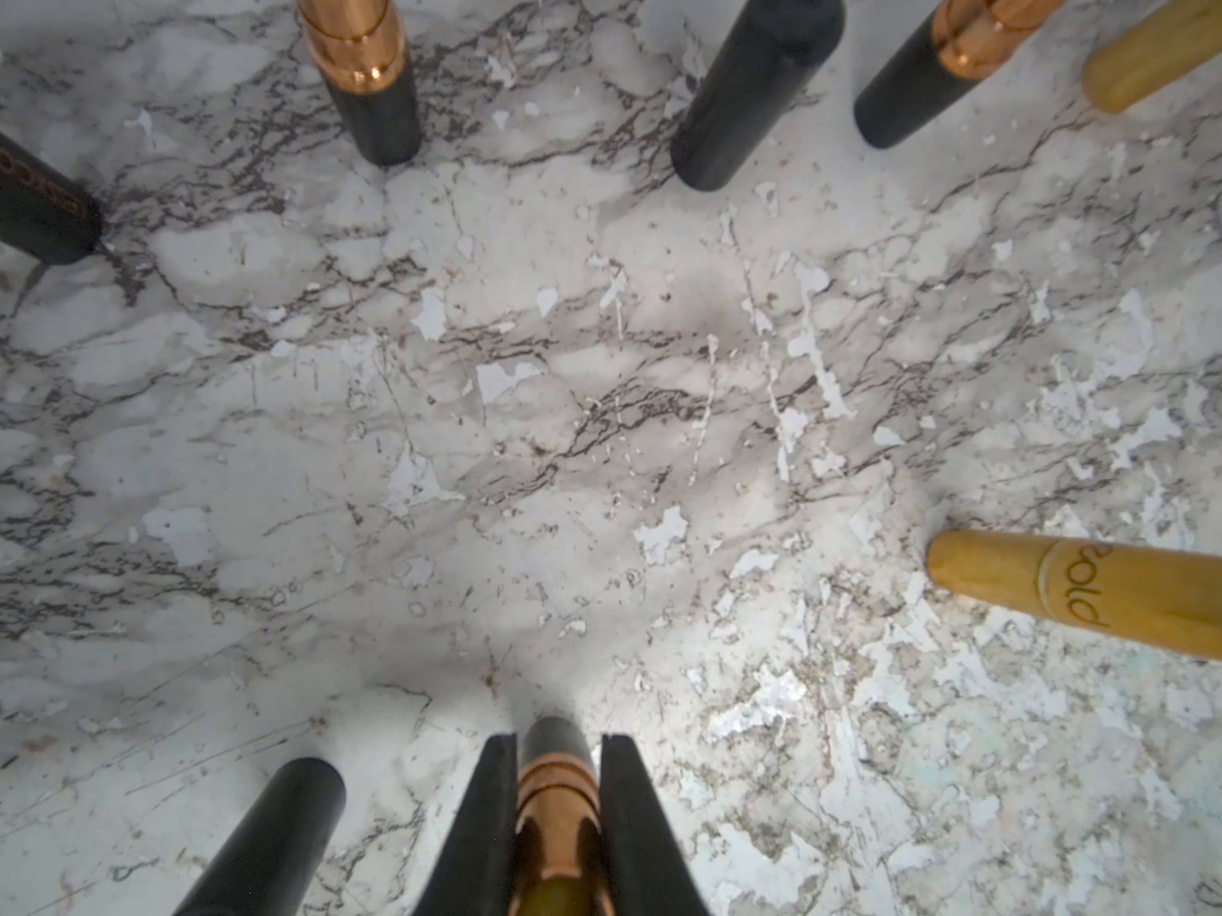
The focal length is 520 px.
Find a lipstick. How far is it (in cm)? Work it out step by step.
Position in the image: (365, 97)
Edge pixels: (327, 87), (409, 60)
Apparent size = √((409 - 327)² + (87 - 60)²) = 86 px
True size ≈ 1.8 cm
Distance from the camera = focal length · true size / apparent size = 520 · 1.8 / 86 = 10.9 cm
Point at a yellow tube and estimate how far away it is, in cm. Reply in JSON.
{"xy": [998, 566], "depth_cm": 13.0}
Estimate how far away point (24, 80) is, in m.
0.127
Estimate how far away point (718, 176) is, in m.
0.137
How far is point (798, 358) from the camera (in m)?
0.147
